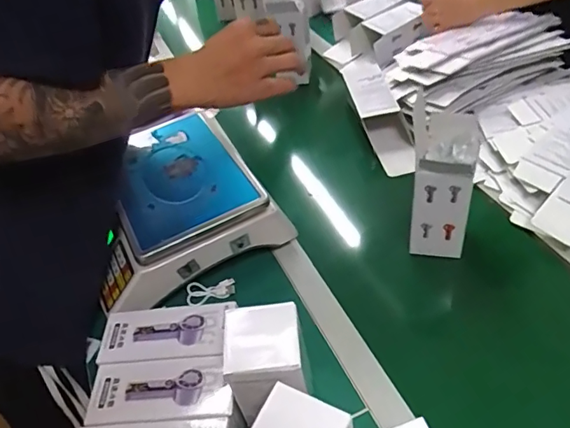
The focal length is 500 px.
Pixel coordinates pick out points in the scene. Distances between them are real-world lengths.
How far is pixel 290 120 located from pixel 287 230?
718mm

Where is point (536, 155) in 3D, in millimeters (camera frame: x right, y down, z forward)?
(381, -88, 760)

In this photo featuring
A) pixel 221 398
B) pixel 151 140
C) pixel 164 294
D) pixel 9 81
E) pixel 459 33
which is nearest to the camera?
pixel 9 81

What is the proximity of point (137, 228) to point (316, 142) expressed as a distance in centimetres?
89.5

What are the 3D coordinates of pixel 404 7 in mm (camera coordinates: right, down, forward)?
(264, -454, 1104)

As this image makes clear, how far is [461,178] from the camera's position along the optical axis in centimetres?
61.3

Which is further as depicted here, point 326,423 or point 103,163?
point 103,163

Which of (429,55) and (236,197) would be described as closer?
(236,197)

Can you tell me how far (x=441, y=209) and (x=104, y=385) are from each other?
1.516 ft

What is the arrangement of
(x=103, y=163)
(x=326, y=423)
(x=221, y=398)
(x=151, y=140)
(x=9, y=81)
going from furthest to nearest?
1. (x=151, y=140)
2. (x=103, y=163)
3. (x=221, y=398)
4. (x=9, y=81)
5. (x=326, y=423)

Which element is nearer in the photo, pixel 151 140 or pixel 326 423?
pixel 326 423

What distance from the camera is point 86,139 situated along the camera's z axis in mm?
499

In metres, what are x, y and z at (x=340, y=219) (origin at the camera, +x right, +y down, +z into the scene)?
(0.211, 0.021, 1.923)

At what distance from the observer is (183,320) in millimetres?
613

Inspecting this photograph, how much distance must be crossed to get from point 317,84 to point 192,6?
2.943 ft

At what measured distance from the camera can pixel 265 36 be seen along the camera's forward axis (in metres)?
0.519

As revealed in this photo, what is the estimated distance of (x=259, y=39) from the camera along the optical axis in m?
0.504

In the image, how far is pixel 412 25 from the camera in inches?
42.72

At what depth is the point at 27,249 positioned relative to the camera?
0.691 meters

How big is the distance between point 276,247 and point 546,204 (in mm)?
392

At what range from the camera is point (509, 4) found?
1020 mm

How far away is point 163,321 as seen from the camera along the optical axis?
0.616 m

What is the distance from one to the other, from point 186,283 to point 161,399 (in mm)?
184
